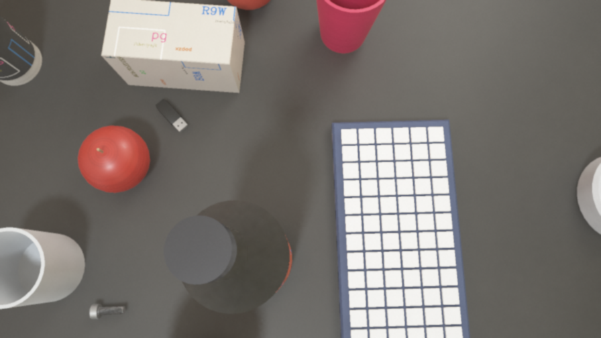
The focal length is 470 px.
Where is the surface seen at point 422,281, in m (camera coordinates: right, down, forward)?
(0.125, 0.115, 0.482)

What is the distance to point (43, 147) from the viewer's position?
526 mm

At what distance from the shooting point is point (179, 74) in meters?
0.499

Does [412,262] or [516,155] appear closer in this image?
[412,262]

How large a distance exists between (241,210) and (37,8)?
43.4 centimetres

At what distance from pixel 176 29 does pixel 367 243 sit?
0.291 m

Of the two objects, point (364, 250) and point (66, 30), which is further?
point (66, 30)

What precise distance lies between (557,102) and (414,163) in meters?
0.187

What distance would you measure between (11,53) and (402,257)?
18.13 inches

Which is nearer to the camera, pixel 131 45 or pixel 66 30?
pixel 131 45

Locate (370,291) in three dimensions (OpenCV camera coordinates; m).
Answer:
(0.071, 0.125, 0.479)

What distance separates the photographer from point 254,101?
53.8 centimetres

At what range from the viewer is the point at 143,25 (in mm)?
471

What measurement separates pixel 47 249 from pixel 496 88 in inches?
19.65

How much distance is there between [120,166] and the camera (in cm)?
46.2

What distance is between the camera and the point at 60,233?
507 millimetres

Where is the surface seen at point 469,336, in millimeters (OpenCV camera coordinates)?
(170, 169, 474)

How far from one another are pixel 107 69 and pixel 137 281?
24.4 cm

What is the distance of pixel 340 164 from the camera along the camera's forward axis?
1.671ft

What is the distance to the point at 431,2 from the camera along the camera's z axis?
56.5 centimetres

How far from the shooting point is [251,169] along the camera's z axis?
0.522m
